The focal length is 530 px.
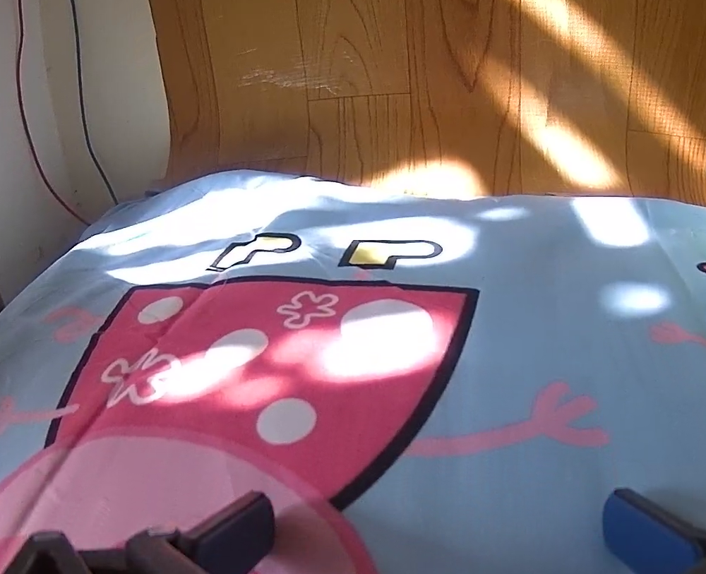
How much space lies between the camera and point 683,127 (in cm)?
36.2

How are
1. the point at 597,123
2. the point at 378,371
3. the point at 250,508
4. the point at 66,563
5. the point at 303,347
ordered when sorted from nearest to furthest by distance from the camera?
the point at 66,563 → the point at 250,508 → the point at 378,371 → the point at 303,347 → the point at 597,123

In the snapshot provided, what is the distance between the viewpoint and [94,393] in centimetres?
22.1

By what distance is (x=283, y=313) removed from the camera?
10.18 inches

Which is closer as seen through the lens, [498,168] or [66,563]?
[66,563]

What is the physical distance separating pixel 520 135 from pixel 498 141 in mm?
20

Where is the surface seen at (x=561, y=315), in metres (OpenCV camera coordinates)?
(0.096, 0.012, 0.230)

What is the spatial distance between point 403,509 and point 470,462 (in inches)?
1.11

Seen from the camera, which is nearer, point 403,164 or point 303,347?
point 303,347

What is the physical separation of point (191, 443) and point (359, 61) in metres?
0.345

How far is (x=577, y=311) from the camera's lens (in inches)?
9.13

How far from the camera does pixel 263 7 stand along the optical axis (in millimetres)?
408

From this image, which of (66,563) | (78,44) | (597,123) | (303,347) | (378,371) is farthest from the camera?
(78,44)

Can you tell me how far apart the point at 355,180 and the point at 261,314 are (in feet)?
0.713

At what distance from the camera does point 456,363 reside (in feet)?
0.677

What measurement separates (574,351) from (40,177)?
53.9 cm

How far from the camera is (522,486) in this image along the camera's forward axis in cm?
14.7

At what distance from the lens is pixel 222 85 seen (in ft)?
1.499

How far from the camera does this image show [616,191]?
402mm

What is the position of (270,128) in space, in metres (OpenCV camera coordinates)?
(-0.079, -0.146, 0.466)

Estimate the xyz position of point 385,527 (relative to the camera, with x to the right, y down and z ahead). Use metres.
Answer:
(0.008, 0.070, 0.142)

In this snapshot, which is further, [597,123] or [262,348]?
[597,123]

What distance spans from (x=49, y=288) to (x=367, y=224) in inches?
8.73
